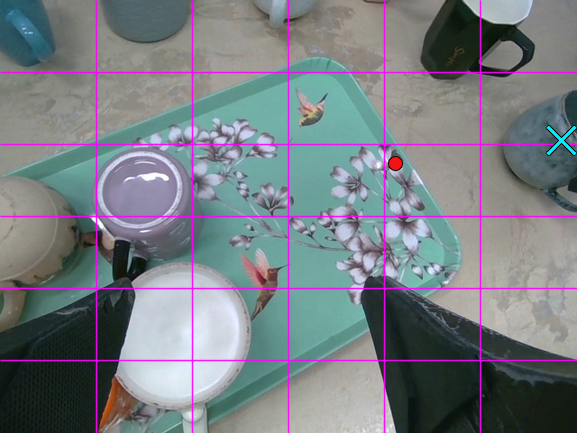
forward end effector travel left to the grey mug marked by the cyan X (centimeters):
24.4
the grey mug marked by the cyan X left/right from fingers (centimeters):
30.0 right
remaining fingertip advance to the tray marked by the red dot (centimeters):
27.3
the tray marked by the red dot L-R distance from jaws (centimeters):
14.6 right
